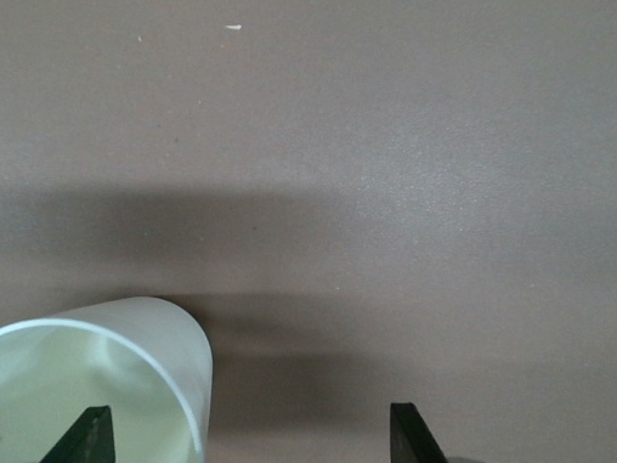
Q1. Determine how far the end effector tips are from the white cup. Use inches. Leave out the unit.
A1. 3.1

